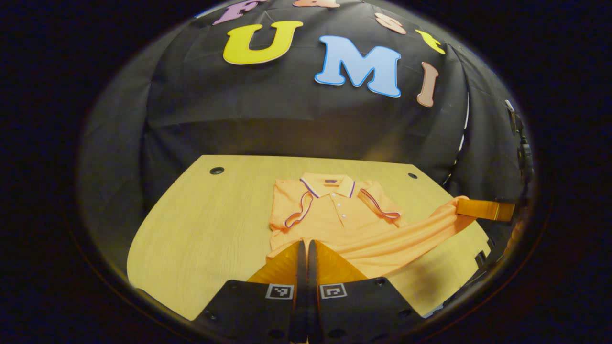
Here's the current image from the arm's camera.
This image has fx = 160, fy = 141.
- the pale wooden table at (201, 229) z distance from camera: 267mm.
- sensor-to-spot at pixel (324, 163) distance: 640mm.
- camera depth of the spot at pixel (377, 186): 470mm.
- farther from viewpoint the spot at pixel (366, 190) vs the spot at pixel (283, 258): The spot at pixel (366, 190).
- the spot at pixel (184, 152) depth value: 602mm.
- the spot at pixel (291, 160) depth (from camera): 634mm.
